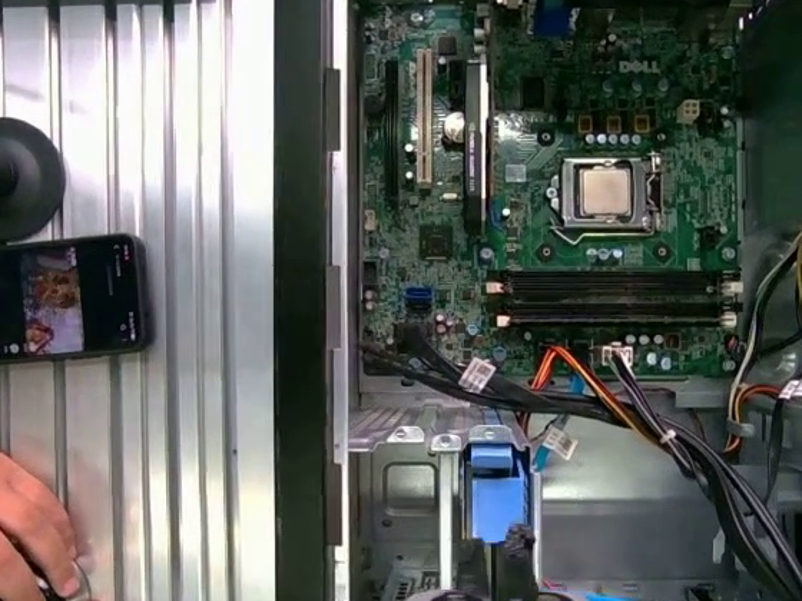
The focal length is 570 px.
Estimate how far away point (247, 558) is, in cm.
38.4
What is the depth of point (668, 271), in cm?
36.2
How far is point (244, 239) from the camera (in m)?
0.384
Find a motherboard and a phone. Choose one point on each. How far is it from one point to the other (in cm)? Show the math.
Motherboard: pixel (552, 173), depth ≈ 36.5 cm
Phone: pixel (75, 302), depth ≈ 37.3 cm
Gap across the image ≈ 32.6 cm
Depth gap = 37.3 − 36.5 = 0.8 cm
Distance = √(gap across the image² + depth gap²) = √(32.6² + 0.8²) = 32.6 cm
